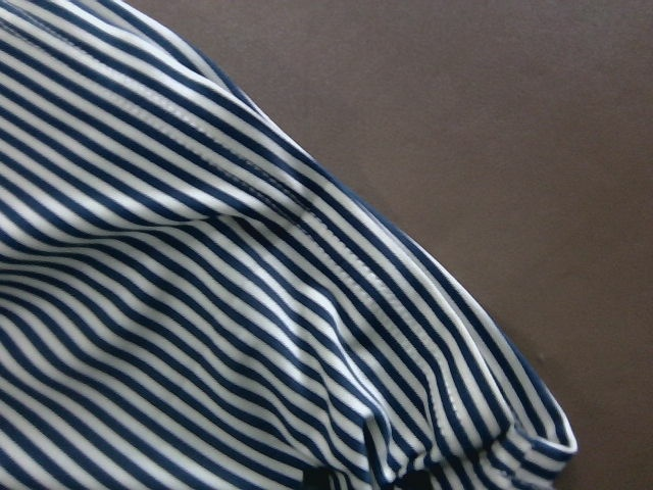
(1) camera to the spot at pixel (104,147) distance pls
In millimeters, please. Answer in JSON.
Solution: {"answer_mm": 152}
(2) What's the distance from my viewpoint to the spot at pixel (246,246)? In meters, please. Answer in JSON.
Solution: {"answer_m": 0.153}
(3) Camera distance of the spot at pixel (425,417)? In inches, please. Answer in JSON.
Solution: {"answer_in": 5.7}
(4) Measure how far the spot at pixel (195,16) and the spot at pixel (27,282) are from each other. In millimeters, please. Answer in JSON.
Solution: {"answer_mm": 106}
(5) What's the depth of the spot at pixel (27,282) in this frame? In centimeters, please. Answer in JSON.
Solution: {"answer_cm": 15.3}
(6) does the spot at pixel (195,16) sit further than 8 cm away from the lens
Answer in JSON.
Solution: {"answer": true}
